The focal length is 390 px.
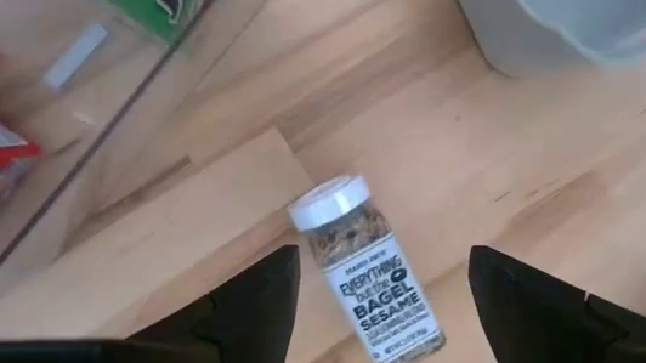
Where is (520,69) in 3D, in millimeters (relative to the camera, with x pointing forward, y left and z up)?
(217, -112, 64)

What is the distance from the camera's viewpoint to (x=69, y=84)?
0.710 feet

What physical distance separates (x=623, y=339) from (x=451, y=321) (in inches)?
8.35

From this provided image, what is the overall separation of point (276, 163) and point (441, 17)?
13.0 cm

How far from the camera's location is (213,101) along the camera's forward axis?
0.739 feet

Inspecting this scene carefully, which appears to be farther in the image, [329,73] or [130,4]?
[329,73]

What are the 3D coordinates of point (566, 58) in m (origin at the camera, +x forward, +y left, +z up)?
(0.177, -0.114, 0.057)

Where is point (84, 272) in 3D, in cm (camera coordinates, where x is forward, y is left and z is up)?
(22.7, 13.3, -5.1)

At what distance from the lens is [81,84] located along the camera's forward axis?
21.7cm

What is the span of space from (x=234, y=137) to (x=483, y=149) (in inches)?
5.96

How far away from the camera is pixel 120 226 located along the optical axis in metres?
0.227

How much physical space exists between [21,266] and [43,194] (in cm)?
4.2

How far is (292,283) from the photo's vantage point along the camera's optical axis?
9.6 centimetres

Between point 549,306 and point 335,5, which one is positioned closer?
point 549,306

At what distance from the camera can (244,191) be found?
231 millimetres

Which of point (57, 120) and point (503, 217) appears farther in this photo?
point (503, 217)

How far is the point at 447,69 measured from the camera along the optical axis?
0.771 feet

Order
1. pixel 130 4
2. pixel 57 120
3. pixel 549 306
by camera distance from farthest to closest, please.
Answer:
1. pixel 57 120
2. pixel 130 4
3. pixel 549 306

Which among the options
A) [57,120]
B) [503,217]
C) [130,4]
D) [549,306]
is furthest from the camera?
[503,217]

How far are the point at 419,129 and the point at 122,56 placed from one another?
169 mm

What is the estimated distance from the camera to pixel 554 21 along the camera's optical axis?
0.773 ft

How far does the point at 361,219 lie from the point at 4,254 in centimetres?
19.4

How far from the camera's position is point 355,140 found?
0.234 m
